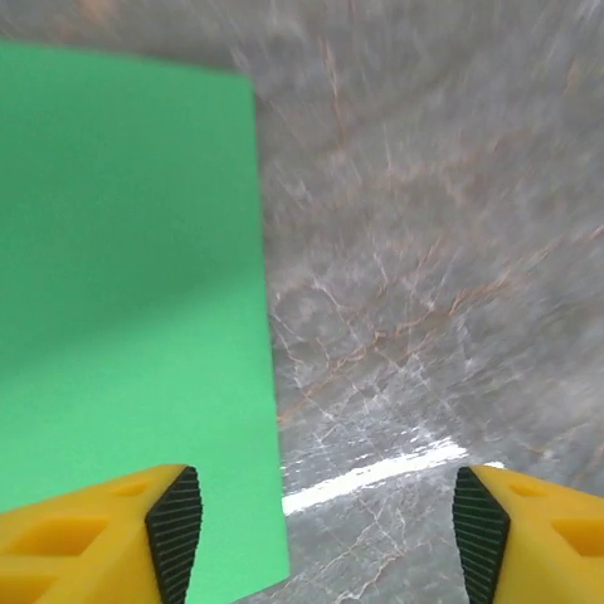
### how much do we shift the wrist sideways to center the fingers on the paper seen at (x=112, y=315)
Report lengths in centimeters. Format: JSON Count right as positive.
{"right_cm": -7.8}

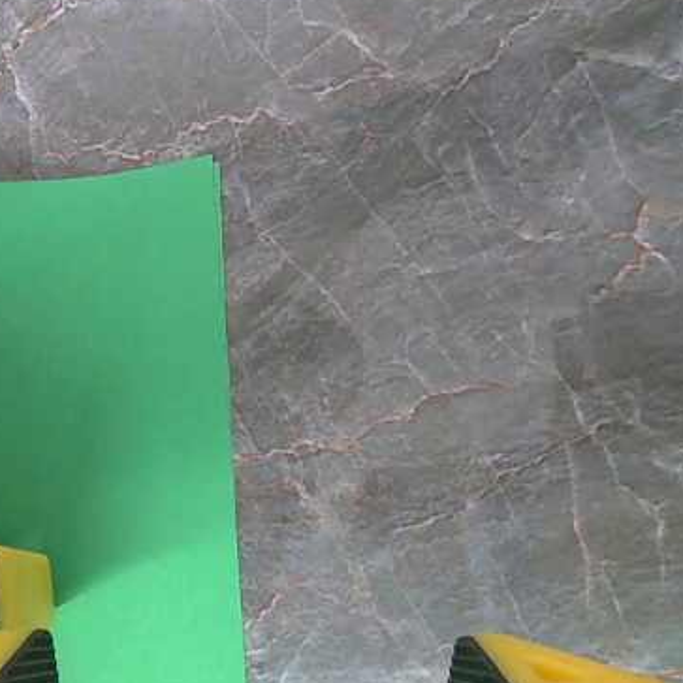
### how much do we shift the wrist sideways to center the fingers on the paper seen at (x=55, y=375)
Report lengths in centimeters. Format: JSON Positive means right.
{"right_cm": -4.7}

